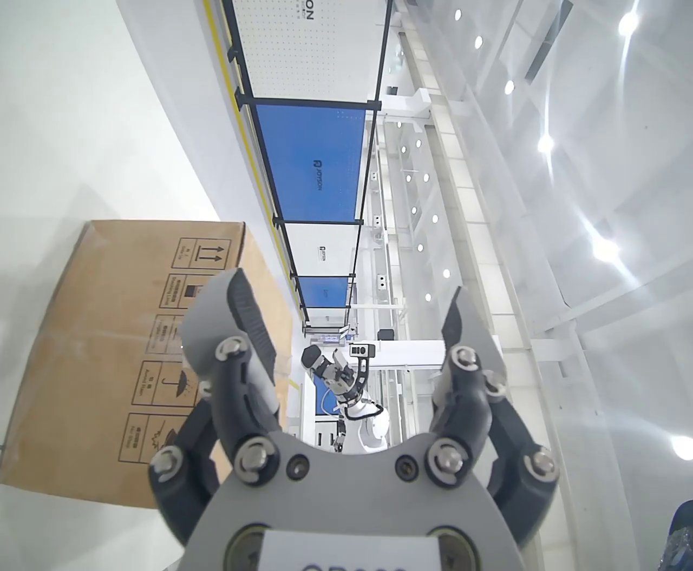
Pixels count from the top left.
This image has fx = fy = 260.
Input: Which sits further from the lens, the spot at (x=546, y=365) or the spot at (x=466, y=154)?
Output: the spot at (x=466, y=154)
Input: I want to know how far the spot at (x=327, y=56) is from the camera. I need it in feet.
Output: 5.9 ft
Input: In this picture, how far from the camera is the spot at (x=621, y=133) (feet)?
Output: 10.5 ft
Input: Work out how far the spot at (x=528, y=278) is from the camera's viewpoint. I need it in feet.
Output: 16.5 ft
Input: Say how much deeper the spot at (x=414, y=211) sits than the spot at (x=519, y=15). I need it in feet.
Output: 10.4 ft
